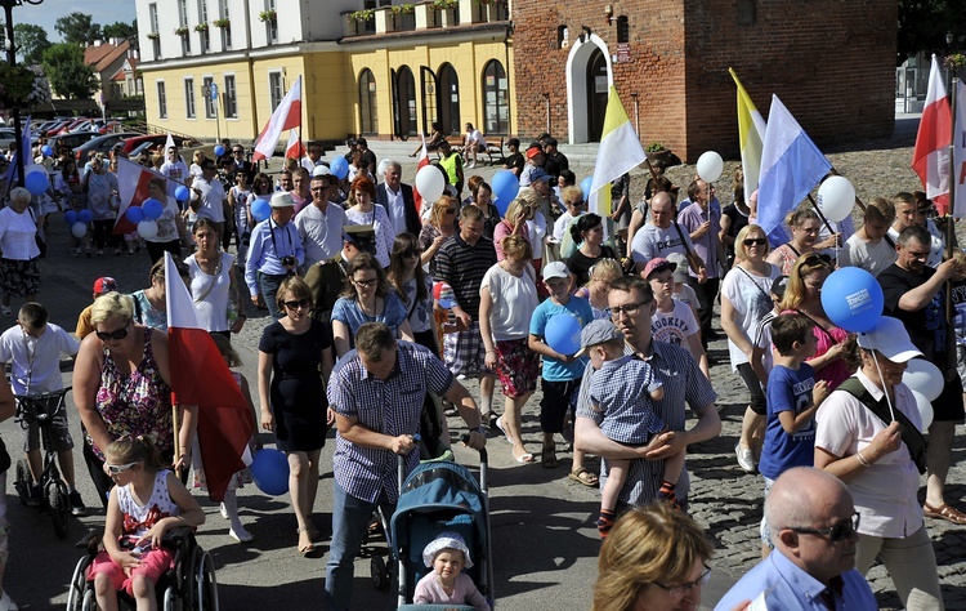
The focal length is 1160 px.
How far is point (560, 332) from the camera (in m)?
8.19
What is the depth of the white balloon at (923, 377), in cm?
634.0
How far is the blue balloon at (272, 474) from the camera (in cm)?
724.6
